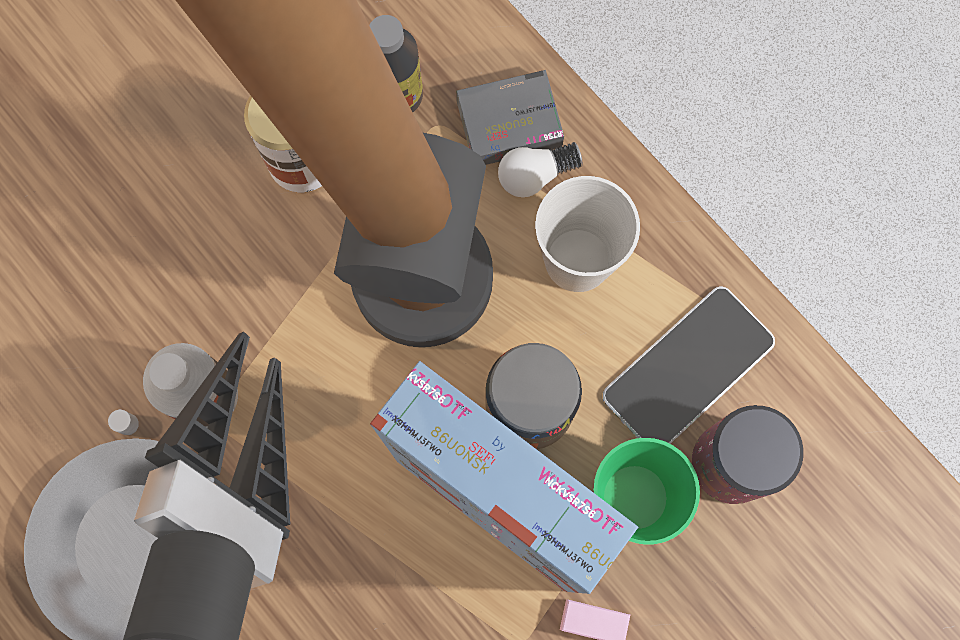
Give me the range from the camera to the spot at (672,289). (in centimeters) Return JSON. Answer: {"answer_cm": 111.5}
What's the depth of the cup at pixel (586,231) in this frame? (in centimeters) Return JSON. Answer: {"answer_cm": 112.3}
Which one is deeper in the image, the spot at (817,316) or the box at pixel (510,116)? Return JSON. Answer: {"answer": "spot at (817,316)"}
Work out how far the jar at pixel (534,393) is from the camera's viewpoint. (in centimeters) Return JSON. Answer: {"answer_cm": 98.2}
what is distance of the spot at (601,80) to the camera
(in centimeters) Return JSON. Answer: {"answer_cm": 186.3}
What's the range from the camera to the spot at (679,601)? (in centimeters) Return JSON. Answer: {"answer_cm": 105.5}
